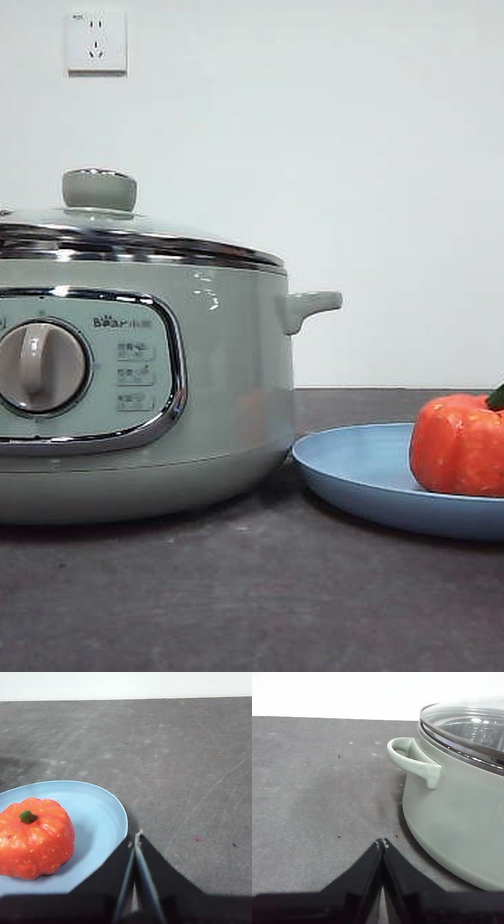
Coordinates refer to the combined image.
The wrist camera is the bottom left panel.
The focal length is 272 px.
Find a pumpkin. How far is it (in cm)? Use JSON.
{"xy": [29, 837], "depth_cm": 23.6}
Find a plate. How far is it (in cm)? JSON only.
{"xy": [97, 811], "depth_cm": 33.6}
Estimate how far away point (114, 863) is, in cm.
9.7
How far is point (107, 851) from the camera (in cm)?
28.4
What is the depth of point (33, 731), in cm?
59.9
